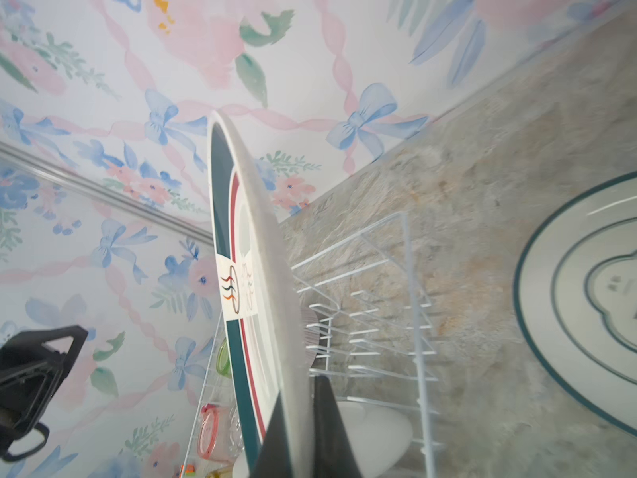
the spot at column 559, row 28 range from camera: 13.3 in
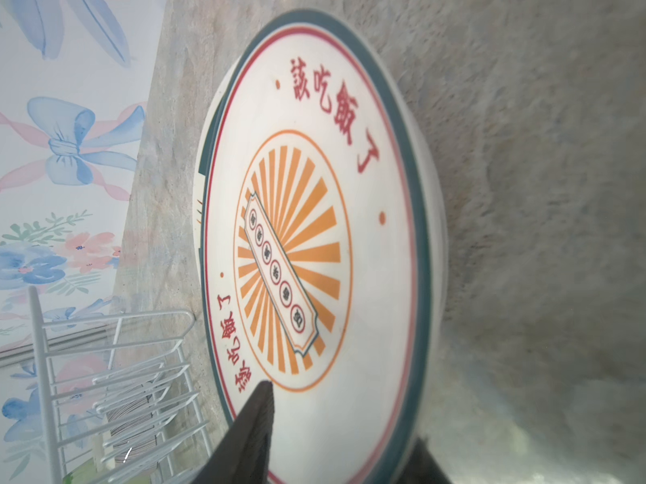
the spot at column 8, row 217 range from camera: 16.2 in
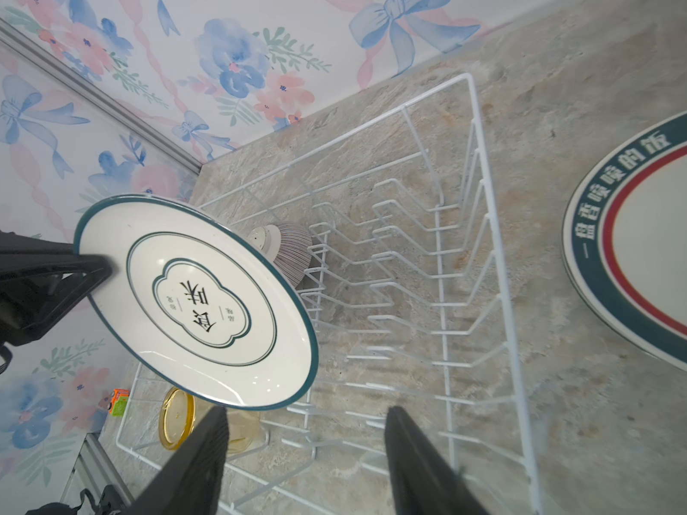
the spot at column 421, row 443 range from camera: 3.1 in
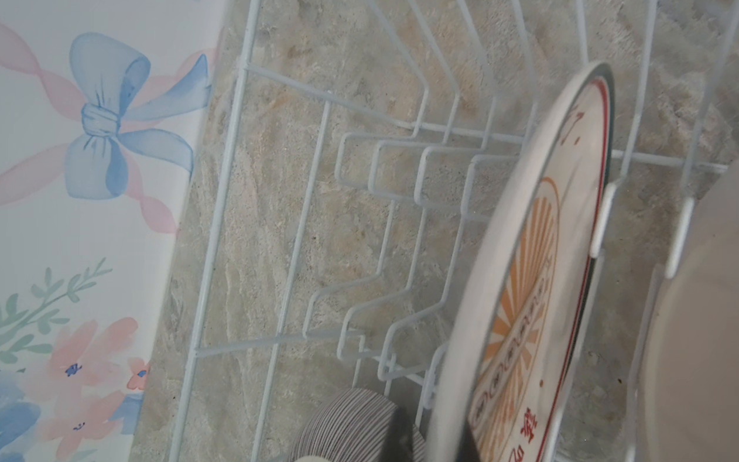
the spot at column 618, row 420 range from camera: 7.8 in
